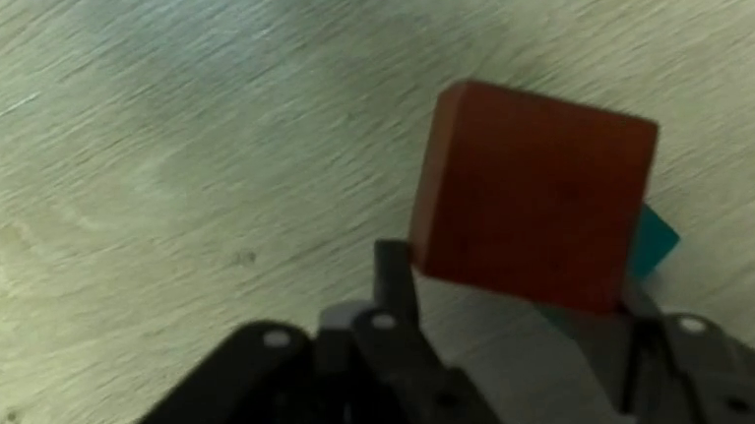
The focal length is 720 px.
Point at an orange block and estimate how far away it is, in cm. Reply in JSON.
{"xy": [536, 165], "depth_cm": 15.3}
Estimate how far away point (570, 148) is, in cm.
15.2
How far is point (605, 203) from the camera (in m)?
0.152
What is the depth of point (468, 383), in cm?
10.1
